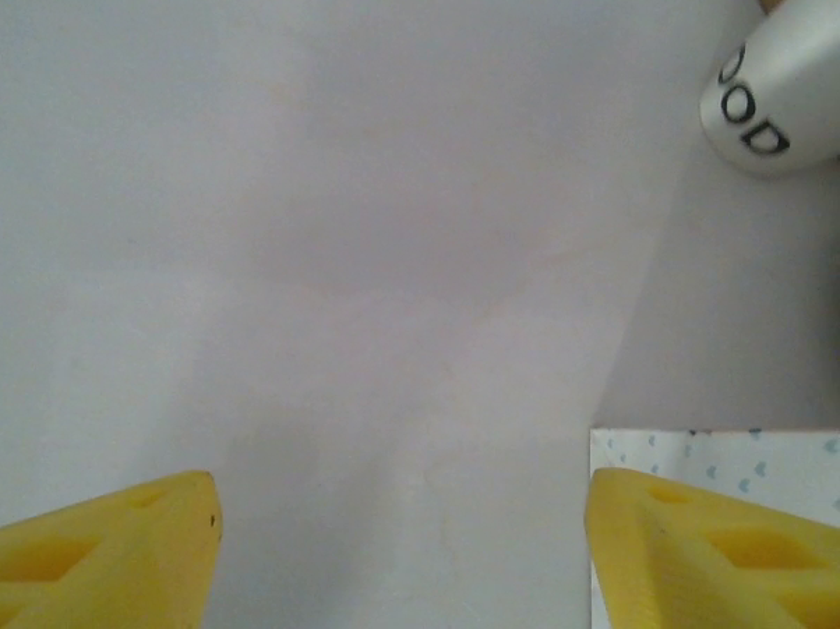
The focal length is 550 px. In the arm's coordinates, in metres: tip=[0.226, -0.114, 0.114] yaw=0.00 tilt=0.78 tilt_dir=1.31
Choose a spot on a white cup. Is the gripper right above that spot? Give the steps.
White cup: at (770, 99)
Where the gripper would land: (331, 480)
Offset right in the image ≈ 0.178 m
Offset up in the image ≈ 0.151 m
Image right, in the arm's axes = (cos(yaw), sin(yaw)) = (cos(0.00), sin(0.00)) = (1.000, 0.000)
Image up, in the arm's axes = (-sin(yaw), cos(yaw)) = (0.000, 1.000)
Move = offset right × image right + offset up × image up = 0.178 × (1.000, 0.000) + 0.151 × (0.000, 1.000) = (0.178, 0.151) m
New position = tip + move = (0.226, -0.114) + (0.178, 0.151) = (0.404, 0.037) m
Length of the move = √(0.178² + 0.151²) = 0.233 m
Lined up (within 0.02 m)? 0.233 ≥ 0.02, so no
